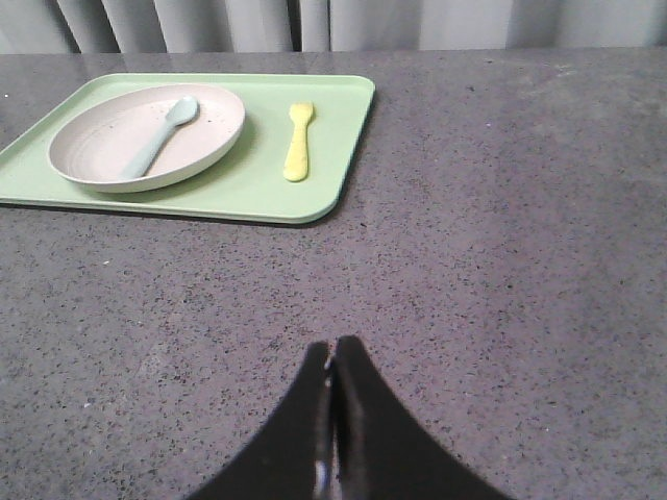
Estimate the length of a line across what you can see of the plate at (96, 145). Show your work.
Actual size ≈ 19.1 cm
Edges: (50, 163), (244, 115)
Size in the image = √((244 − 50)² + (163 − 115)²) = 200 px
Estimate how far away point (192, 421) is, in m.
0.30
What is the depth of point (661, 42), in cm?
62.2
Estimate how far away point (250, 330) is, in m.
0.35
